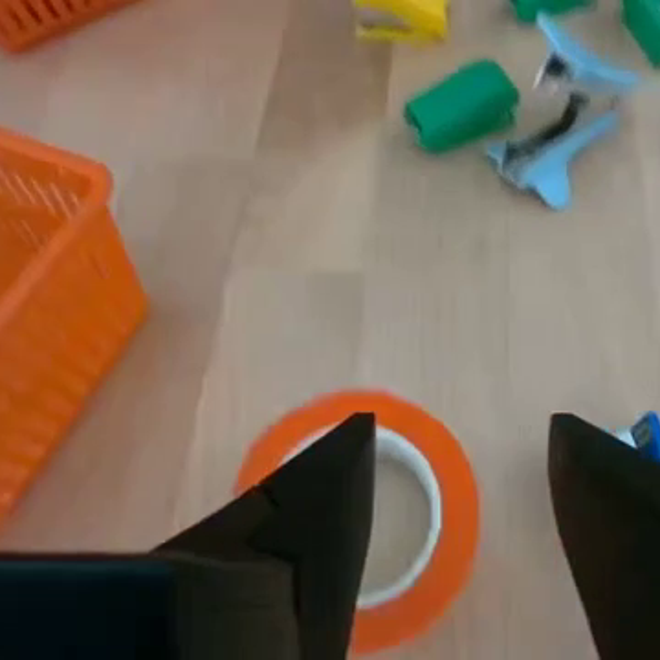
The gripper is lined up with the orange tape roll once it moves 1.1 centimetres left and 4.7 centimetres down.
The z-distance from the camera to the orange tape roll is 13.2 centimetres.
